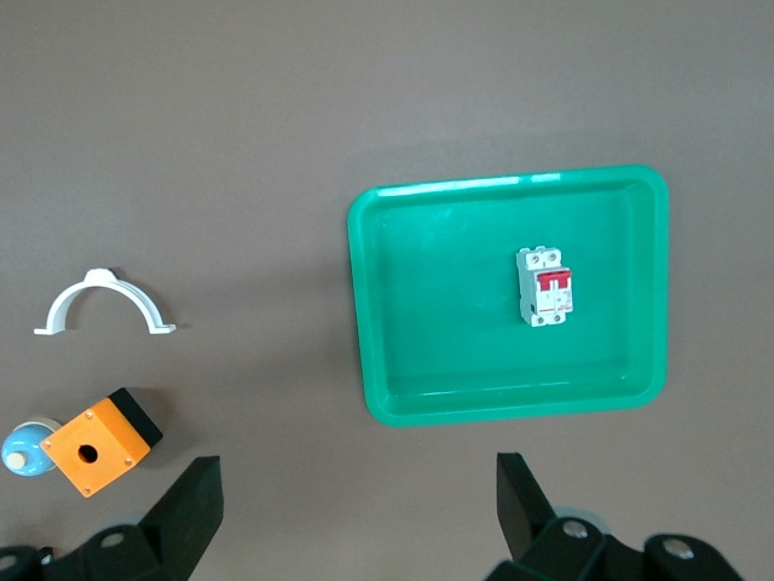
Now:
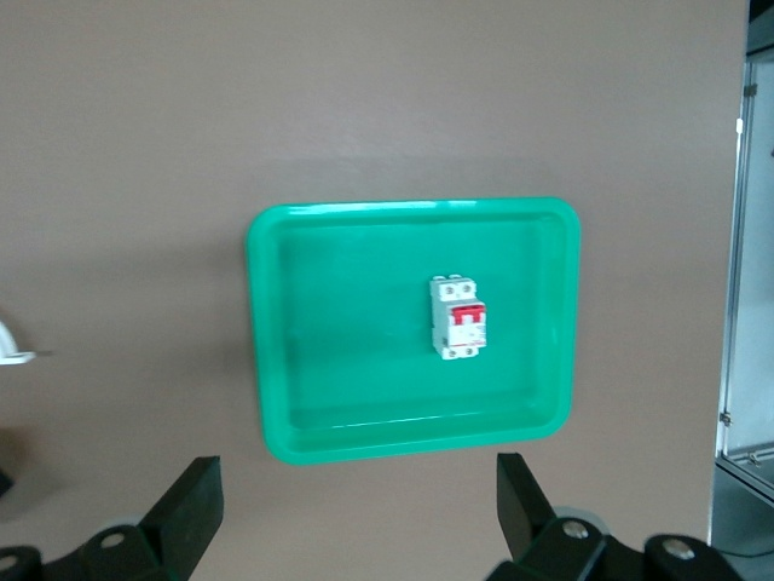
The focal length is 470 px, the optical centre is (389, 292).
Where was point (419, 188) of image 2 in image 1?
[502, 165]
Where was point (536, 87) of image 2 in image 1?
[617, 58]
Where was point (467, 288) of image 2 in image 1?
[553, 257]
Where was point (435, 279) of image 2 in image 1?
[522, 251]
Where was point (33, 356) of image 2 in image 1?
[174, 328]
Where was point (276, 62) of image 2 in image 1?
[368, 61]
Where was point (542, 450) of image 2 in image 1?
[637, 422]
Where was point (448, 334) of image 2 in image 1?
[535, 300]
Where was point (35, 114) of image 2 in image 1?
[175, 126]
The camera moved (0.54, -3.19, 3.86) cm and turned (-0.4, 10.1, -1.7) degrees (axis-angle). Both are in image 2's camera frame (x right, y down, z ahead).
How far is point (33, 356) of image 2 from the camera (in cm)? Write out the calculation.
Same point in image 1: (174, 328)
Lens distortion: small
Corrected for the turn = (174, 328) rotated by (0.4, -10.1, 1.7) degrees = (63, 320)
Disparity in y = 320 − 356 = -36 px
Pixels from centre = 320 − 292 = 28 px
Depth = (focal length × move down − pixels from centre × move ahead) ÷ disparity = (470 × (-3.19) − 28 × 3.86) ÷ (-36) = (-1499.3 − 108.08) ÷ (-36) = -1607.38 ÷ (-36) = 44.6 cm
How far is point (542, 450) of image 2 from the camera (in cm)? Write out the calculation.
Same point in image 1: (637, 422)
Lens distortion: small
Corrected for the turn = (637, 422) rotated by (0.4, -10.1, 1.7) degrees = (535, 415)
Disparity in y = 415 − 450 = -35 px
Pixels from centre = 415 − 292 = 123 px
Depth = (focal length × move down − pixels from centre × move ahead) ÷ disparity = (470 × (-3.19) − 123 × 3.86) ÷ (-35) = (-1499.3 − 474.78) ÷ (-35) = -1974.08 ÷ (-35) = 56.4 cm
